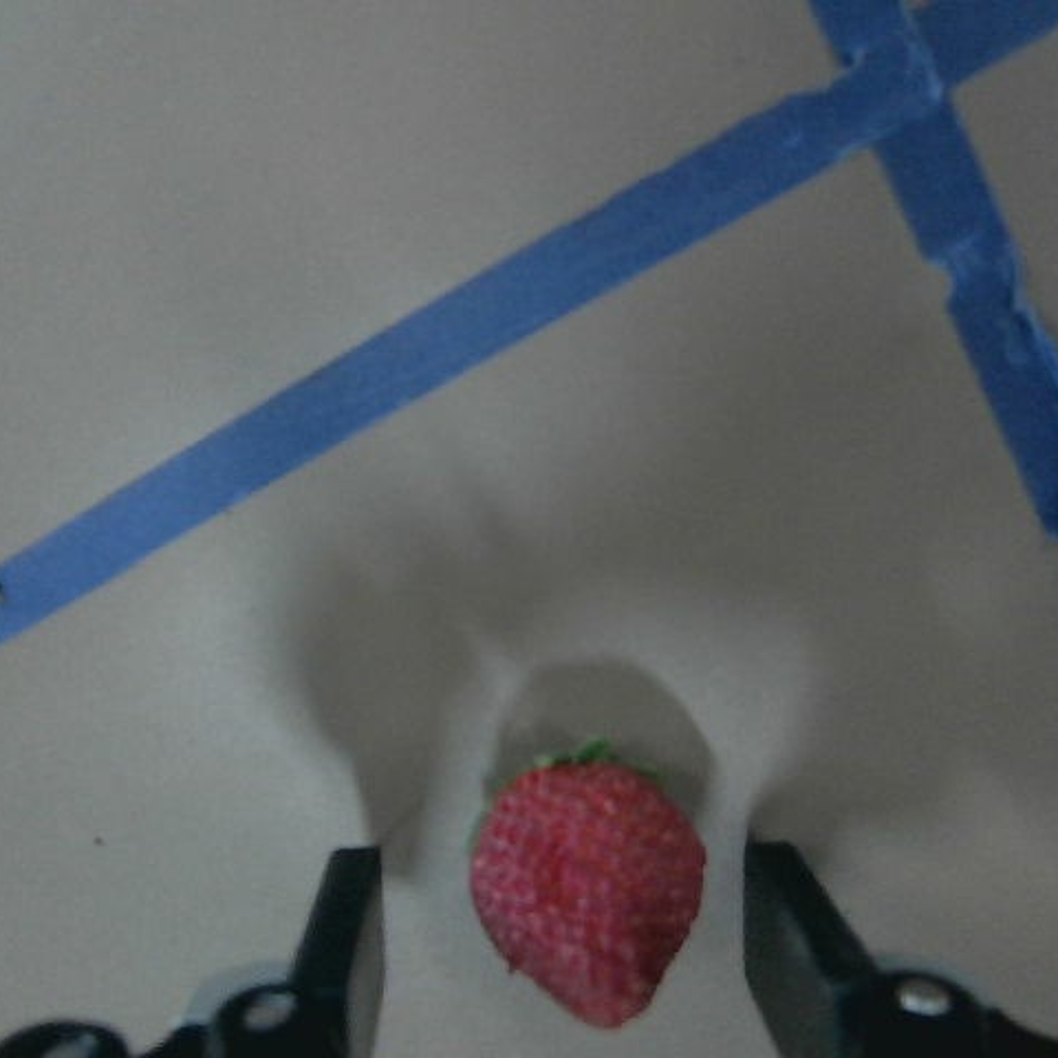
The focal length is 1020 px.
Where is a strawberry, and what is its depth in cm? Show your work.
Location: (585, 860)
Edges: (493, 807), (679, 945)
Size in the image = sqrt((679 - 493)^2 + (945 - 807)^2) = 232 px
True size: about 3.1 cm
Depth = focal length * true size / size in the image = 1020 * 3.1 / 232 = 13.6 cm
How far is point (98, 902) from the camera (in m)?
0.167
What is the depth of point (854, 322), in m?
0.128
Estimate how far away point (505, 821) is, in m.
0.145
